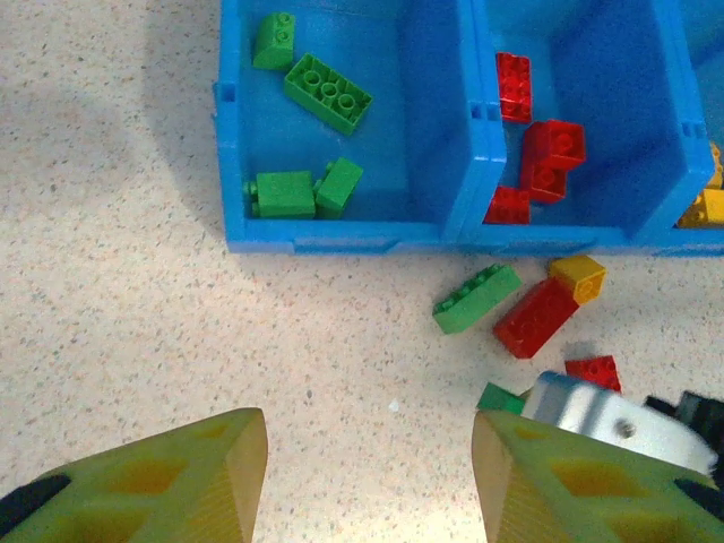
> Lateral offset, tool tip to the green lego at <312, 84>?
4.7 cm left
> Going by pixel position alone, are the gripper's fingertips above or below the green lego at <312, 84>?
Below
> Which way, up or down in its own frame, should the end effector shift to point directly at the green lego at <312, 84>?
Up
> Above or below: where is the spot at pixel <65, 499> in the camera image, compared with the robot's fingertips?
Below
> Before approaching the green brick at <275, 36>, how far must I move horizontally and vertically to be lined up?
7.2 cm left, 8.0 cm up
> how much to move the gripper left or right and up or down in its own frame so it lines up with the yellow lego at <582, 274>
17.0 cm right, 8.9 cm down
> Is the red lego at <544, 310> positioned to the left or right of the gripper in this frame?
Right
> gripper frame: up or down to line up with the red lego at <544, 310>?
Down
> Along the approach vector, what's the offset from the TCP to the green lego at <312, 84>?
About 31.3 cm
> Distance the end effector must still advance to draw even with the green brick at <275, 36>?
About 30.7 cm
